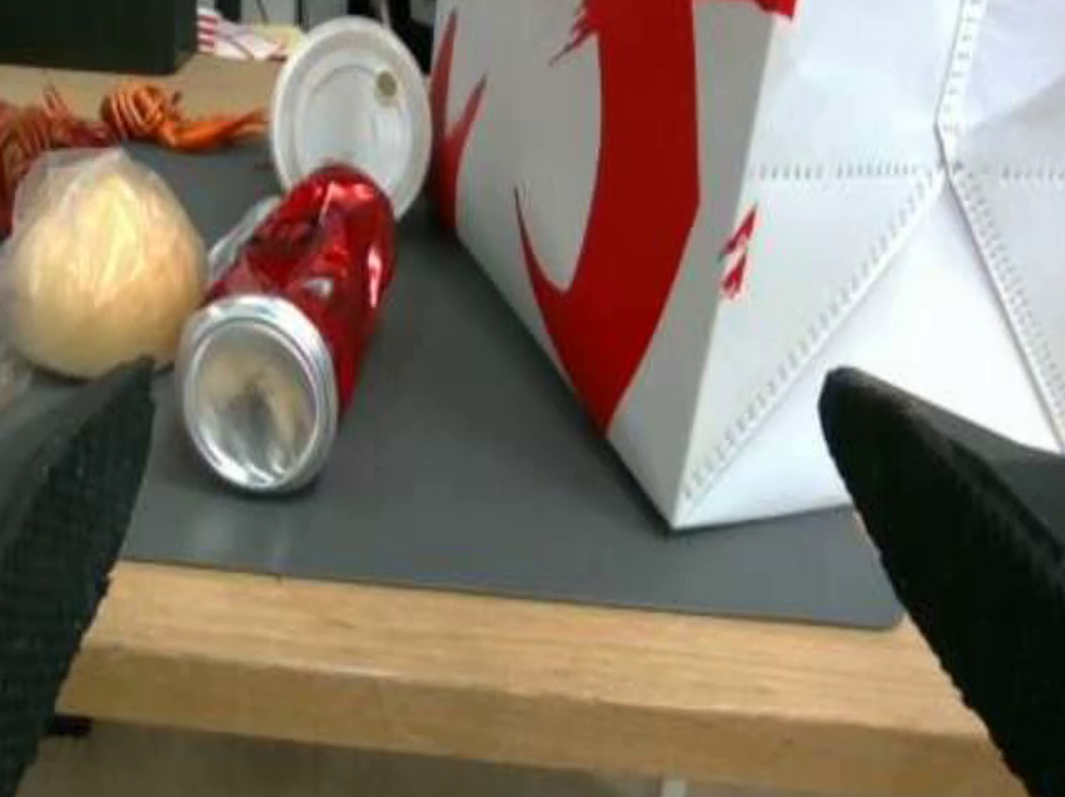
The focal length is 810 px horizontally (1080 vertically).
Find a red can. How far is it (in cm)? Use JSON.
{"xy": [294, 321], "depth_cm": 26.2}
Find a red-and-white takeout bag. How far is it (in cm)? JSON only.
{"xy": [813, 83], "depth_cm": 23.5}
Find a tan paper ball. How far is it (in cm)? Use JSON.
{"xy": [95, 264], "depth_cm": 31.8}
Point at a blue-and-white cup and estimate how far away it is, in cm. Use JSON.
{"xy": [349, 110], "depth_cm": 44.4}
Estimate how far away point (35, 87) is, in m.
0.69
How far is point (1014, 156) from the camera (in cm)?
26.8
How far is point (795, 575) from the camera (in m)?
0.27
